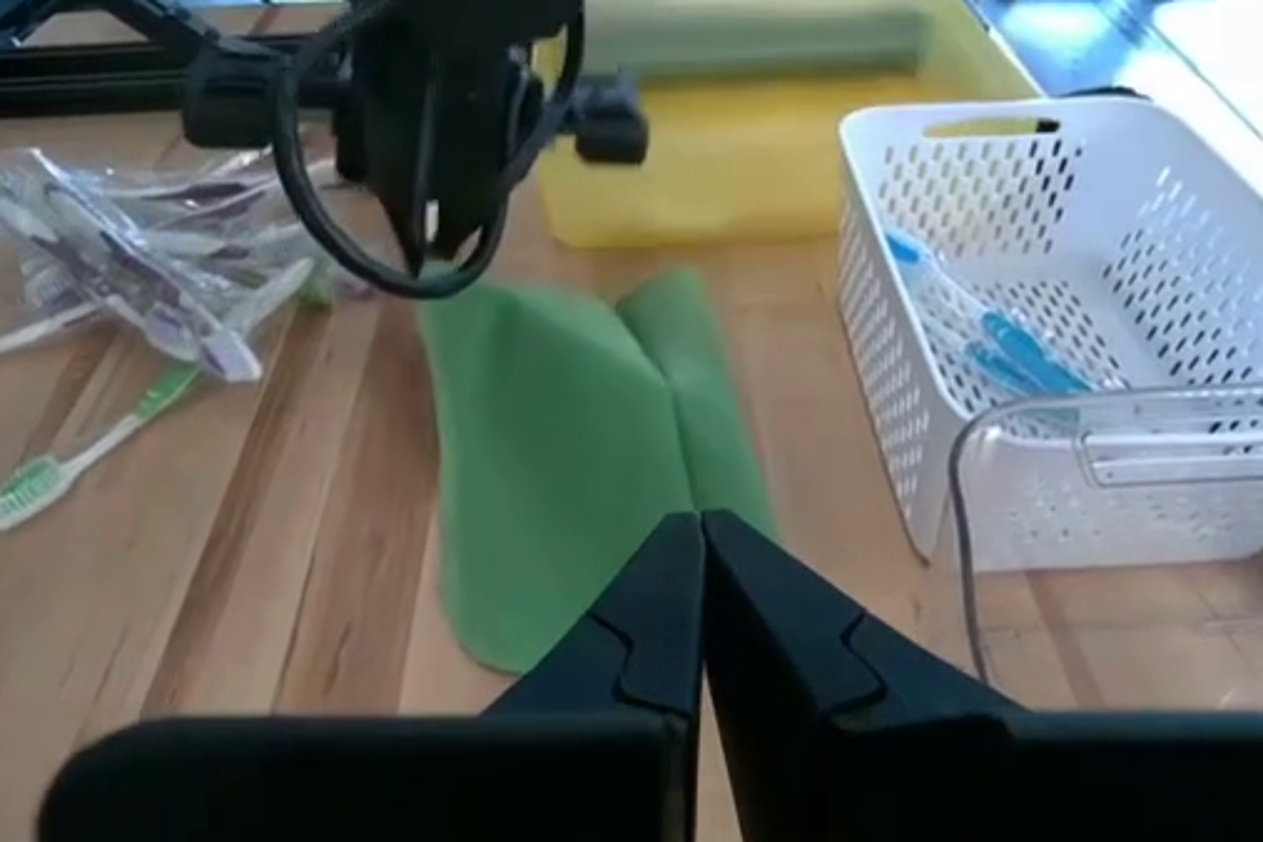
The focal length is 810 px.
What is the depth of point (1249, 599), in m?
0.278
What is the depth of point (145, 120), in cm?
54.7
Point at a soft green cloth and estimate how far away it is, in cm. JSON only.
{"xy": [586, 409], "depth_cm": 33.7}
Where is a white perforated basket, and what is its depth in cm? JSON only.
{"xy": [1092, 217], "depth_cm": 38.1}
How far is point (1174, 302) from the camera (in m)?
0.340
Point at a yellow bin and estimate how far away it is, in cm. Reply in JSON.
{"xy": [758, 61], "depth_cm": 53.2}
